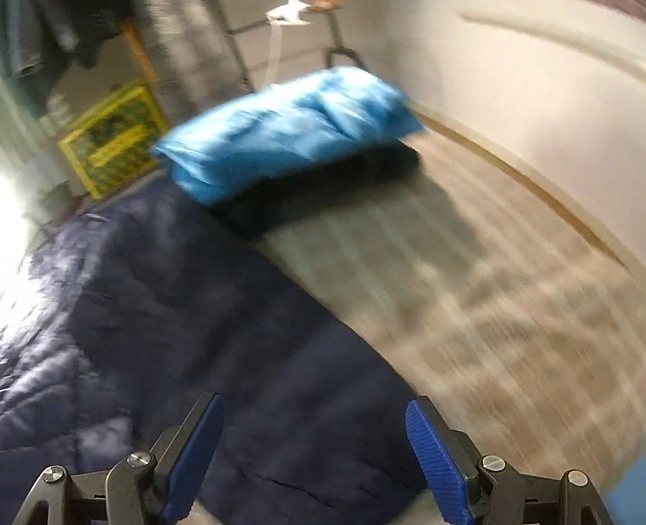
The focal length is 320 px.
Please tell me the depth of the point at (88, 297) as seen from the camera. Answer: 0.292 meters
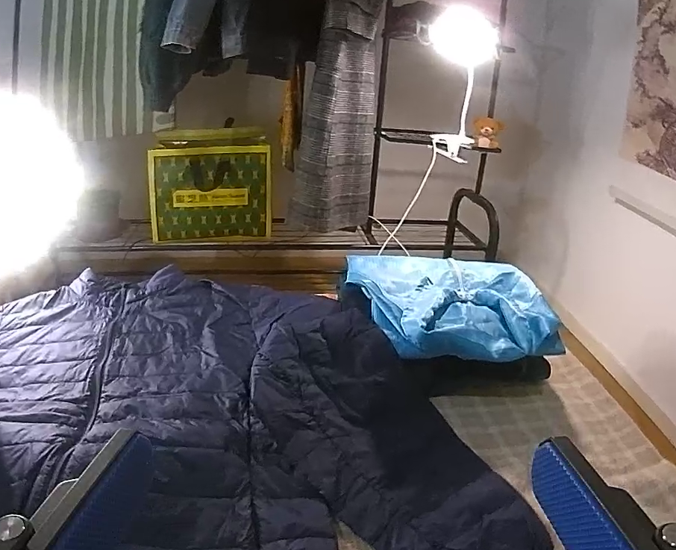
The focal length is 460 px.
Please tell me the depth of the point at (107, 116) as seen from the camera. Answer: 1.115 meters
